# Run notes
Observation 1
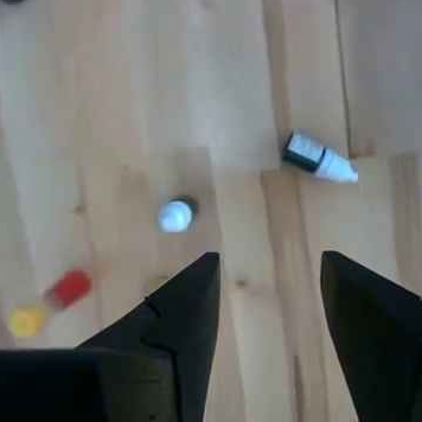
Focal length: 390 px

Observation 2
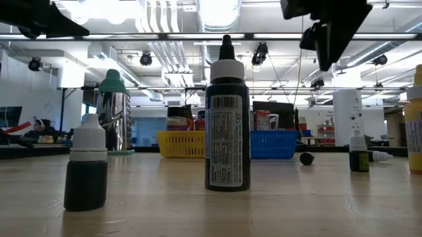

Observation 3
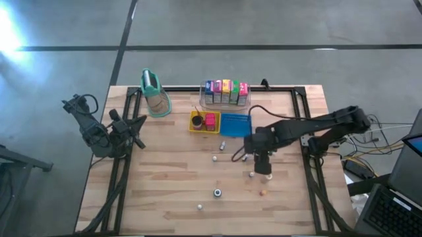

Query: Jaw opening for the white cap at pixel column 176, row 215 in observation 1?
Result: 2cm
